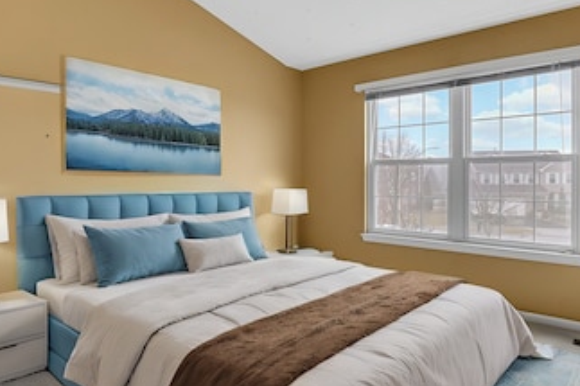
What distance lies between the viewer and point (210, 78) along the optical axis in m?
4.27

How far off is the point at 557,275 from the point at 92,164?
3.72m

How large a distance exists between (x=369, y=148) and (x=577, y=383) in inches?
107

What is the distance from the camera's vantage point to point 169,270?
3.19 meters

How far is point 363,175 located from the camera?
4.87 metres

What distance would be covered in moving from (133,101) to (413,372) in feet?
9.42

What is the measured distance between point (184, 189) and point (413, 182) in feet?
7.25

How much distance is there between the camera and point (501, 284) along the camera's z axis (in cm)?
401

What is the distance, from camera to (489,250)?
4.03 m

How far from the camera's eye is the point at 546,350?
3163 mm

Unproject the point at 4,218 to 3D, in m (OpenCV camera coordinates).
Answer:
(-1.67, 0.14, 2.65)

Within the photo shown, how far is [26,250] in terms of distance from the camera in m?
3.06

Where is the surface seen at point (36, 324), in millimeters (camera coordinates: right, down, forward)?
(-1529, 783, 2756)

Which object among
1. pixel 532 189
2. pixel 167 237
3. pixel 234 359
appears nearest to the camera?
pixel 234 359

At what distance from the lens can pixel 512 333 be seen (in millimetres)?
2909

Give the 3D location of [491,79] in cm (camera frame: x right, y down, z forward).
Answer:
(172, -98, 399)

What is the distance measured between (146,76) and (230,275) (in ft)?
5.97

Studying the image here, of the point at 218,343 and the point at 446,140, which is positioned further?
the point at 446,140

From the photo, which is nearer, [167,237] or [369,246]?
[167,237]

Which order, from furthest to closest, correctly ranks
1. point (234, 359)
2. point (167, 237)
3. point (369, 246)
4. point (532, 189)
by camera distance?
point (369, 246), point (532, 189), point (167, 237), point (234, 359)

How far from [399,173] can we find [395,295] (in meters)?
2.24

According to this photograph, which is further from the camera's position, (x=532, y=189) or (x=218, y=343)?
(x=532, y=189)

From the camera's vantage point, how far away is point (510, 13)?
369cm
